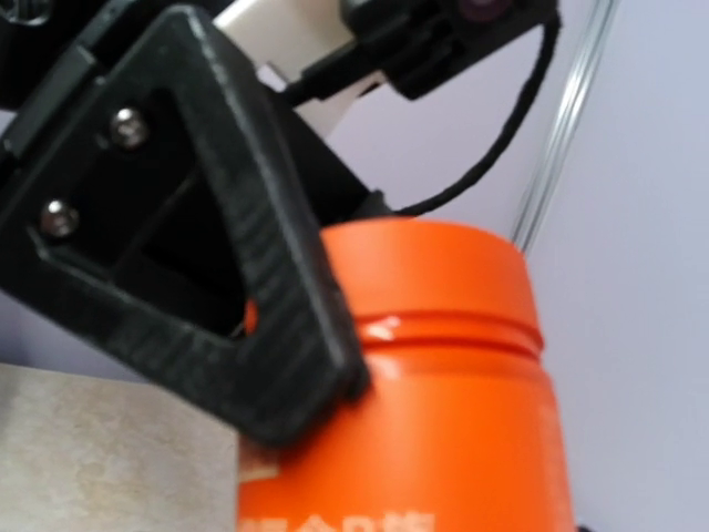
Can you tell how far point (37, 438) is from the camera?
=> 20.0 inches
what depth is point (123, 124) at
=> 3.7 inches
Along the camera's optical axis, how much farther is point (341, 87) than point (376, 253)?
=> 3.1 inches
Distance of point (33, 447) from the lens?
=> 19.5 inches
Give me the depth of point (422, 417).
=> 2.6 inches
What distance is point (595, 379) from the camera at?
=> 29.1 inches
